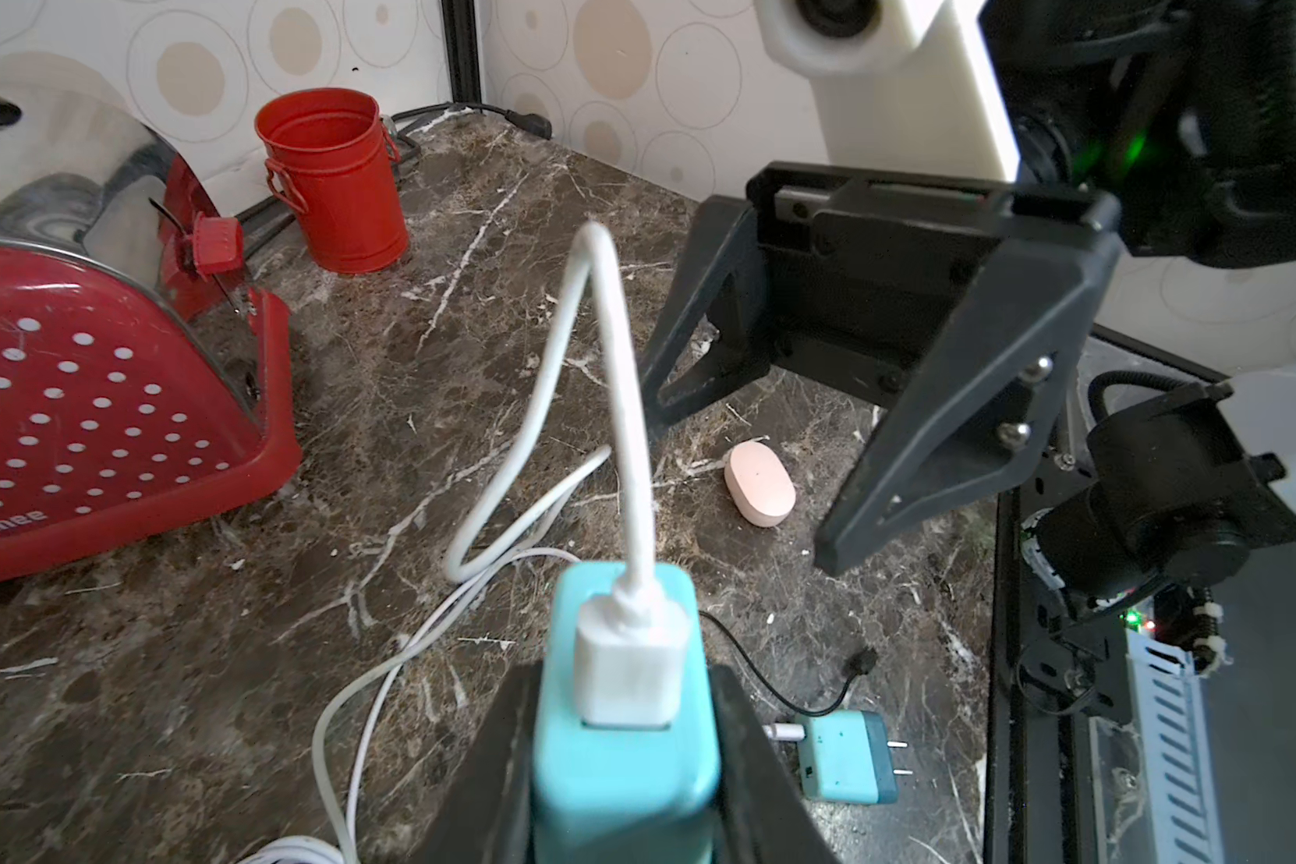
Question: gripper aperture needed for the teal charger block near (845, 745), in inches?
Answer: 2.0

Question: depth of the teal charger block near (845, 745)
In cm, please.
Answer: 29.1

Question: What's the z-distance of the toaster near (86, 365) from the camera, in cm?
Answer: 24.4

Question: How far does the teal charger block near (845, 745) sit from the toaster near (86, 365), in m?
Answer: 0.425

